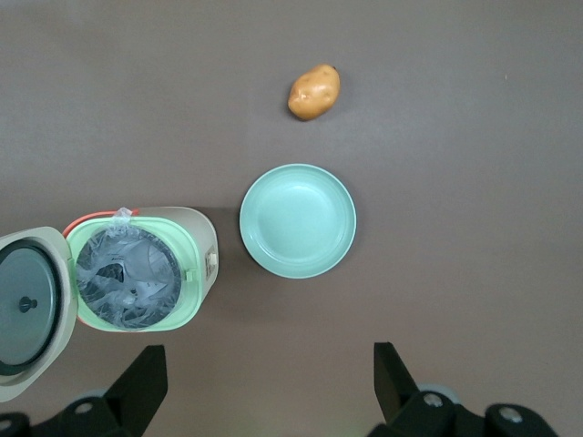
remaining gripper advance to the lid at 32,310 (centimeters)?
approximately 24.2cm
